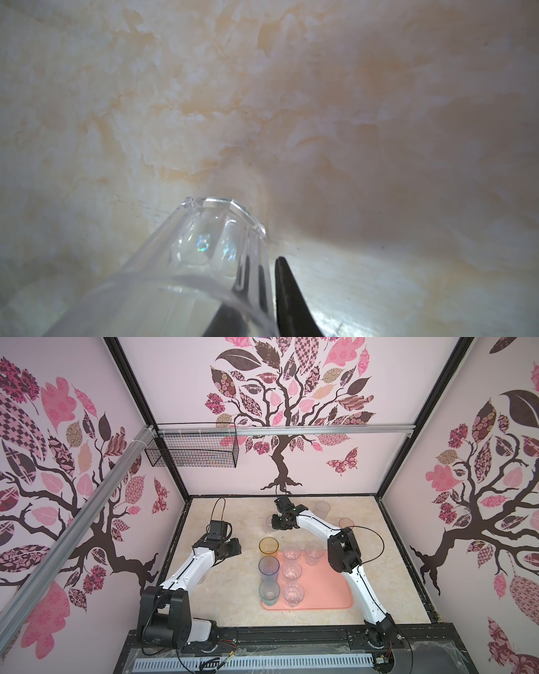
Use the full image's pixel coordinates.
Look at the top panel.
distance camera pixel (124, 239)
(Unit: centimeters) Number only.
17.7
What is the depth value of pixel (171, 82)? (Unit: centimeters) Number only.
15.4
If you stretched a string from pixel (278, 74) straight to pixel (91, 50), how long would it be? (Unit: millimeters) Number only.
202
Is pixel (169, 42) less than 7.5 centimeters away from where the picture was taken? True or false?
false
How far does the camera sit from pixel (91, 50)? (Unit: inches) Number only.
7.5
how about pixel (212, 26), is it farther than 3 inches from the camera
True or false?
true
